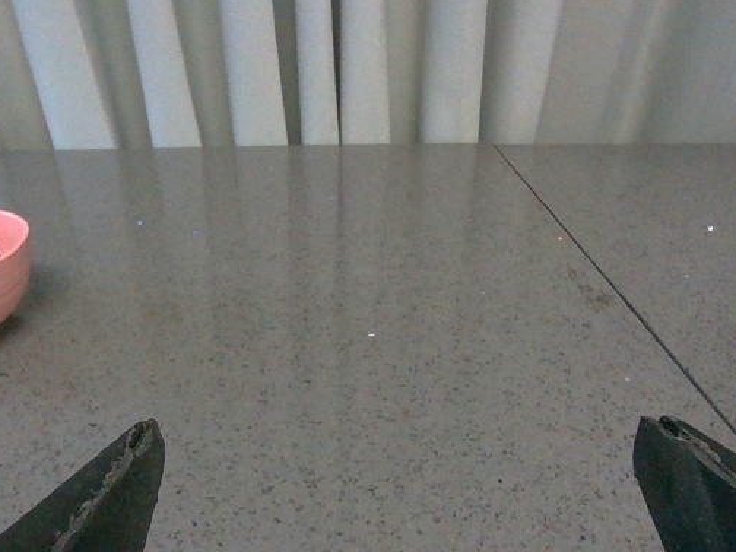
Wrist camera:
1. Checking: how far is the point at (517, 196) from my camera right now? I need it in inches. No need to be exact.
22 inches
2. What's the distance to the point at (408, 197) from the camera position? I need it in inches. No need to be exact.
22 inches
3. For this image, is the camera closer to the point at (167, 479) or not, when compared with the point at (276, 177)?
Yes
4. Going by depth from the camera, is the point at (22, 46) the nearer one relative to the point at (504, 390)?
No
